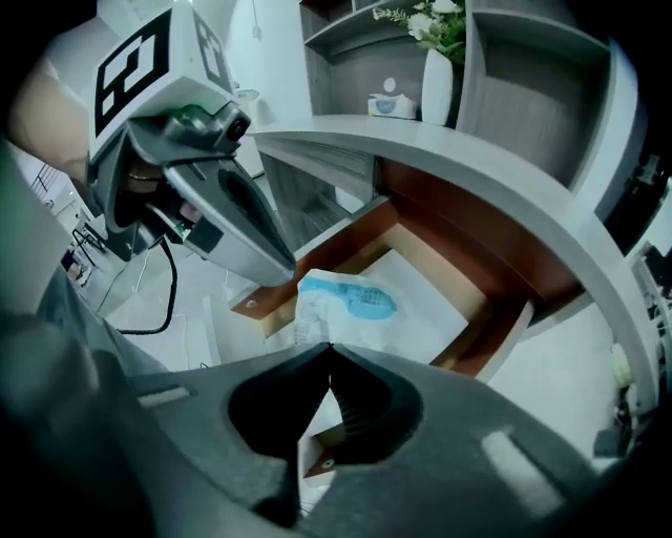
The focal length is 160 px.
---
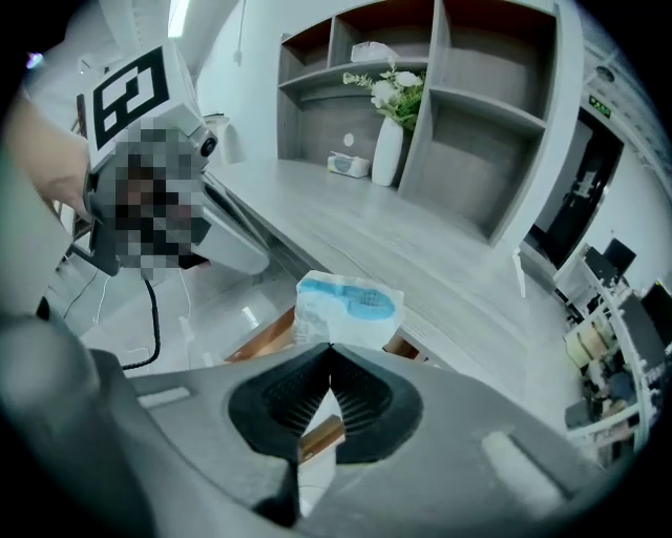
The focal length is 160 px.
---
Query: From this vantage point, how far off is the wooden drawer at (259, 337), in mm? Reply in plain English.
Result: Around 218 mm.
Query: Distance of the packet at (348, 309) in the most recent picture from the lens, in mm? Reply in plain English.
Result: Maybe 129 mm.
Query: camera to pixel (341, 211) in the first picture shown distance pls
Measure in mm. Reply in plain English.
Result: Roughly 754 mm.
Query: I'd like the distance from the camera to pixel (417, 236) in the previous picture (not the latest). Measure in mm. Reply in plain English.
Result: Estimated at 195 mm.
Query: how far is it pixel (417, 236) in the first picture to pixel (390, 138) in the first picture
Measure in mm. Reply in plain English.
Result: The distance is about 144 mm.
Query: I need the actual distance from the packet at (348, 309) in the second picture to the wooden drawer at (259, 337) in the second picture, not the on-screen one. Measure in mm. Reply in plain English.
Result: It's about 170 mm.
